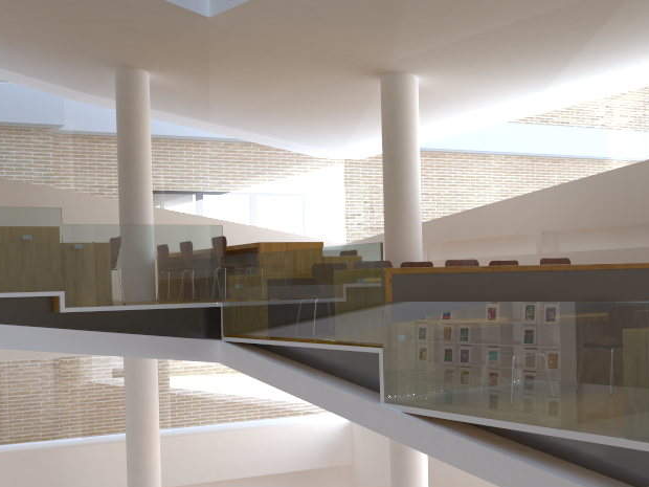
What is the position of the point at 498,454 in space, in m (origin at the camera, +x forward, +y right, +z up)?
(5.99, 1.12, -1.35)

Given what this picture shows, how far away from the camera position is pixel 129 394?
37.4 feet

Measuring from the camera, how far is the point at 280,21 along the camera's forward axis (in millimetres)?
9193

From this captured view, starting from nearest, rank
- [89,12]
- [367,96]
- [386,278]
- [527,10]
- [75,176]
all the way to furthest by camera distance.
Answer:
[386,278] → [527,10] → [89,12] → [367,96] → [75,176]

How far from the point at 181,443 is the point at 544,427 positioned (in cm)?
875

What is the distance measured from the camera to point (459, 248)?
13002 millimetres

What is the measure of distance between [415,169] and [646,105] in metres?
2.49

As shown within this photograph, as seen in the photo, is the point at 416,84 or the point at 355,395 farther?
the point at 416,84

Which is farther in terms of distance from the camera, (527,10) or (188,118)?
(188,118)

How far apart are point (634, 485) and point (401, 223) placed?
18.0 ft

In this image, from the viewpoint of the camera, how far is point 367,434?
14.6 m

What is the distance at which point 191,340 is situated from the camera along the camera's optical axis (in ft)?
29.5

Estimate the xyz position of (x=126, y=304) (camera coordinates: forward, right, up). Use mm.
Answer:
(8664, -1876, -572)

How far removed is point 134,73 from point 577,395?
25.4 ft

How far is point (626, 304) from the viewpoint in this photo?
17.3 ft

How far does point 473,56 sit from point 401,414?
4.54 m

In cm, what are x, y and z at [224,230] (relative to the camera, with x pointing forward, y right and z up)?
(1408, -152, 19)

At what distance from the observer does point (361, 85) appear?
11.3m

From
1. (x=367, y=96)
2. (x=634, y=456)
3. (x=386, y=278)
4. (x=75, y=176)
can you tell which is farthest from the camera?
(x=75, y=176)

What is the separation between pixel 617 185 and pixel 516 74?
1622 mm

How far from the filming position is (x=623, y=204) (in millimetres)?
10234

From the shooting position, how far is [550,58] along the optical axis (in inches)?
385

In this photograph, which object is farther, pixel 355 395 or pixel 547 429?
pixel 355 395
